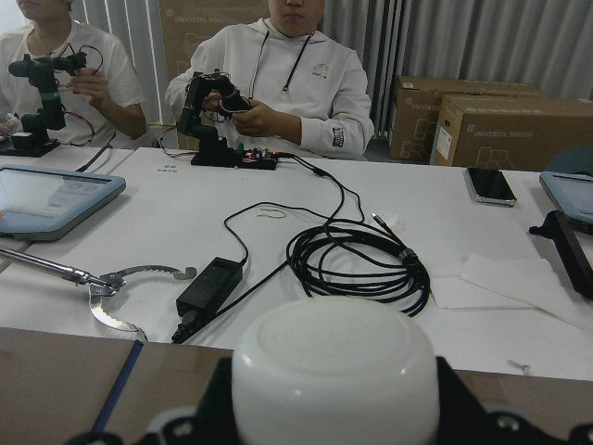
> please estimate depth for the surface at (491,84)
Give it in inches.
Roughly 113.5 inches from the viewpoint.
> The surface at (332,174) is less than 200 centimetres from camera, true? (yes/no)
yes
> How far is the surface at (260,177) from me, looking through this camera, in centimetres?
Its depth is about 95.0 centimetres.
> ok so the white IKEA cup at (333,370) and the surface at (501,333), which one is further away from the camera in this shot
It's the surface at (501,333).
